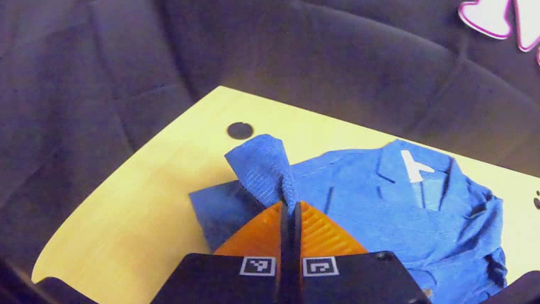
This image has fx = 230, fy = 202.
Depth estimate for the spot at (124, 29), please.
43.3 centimetres.
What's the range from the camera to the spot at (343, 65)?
39.8 centimetres.
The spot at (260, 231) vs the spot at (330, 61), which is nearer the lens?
The spot at (260, 231).
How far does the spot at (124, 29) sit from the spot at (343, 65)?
57.8 centimetres.
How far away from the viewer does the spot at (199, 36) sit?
45.8 centimetres.
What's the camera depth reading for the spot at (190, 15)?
41.3 centimetres.
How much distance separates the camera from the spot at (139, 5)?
39.3 centimetres.
